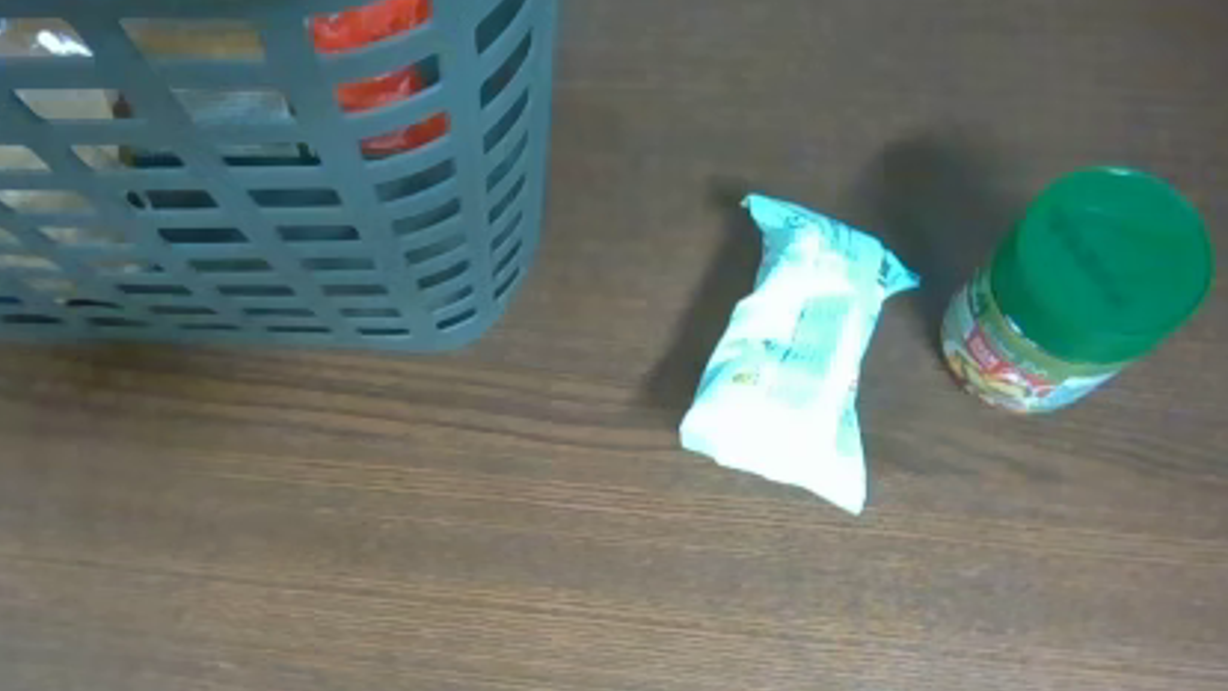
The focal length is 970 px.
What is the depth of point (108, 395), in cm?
42.9
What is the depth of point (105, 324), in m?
0.390
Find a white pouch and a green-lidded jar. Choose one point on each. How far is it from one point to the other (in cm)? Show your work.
White pouch: pixel (772, 422), depth ≈ 36.9 cm
Green-lidded jar: pixel (1090, 289), depth ≈ 32.7 cm
Offset across the image ≈ 10.8 cm
Depth offset = 36.9 − 32.7 = 4.2 cm
Total distance = √(offset across the image² + depth offset²) = √(10.8² + 4.2²) = 11.6 cm
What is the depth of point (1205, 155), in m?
0.431
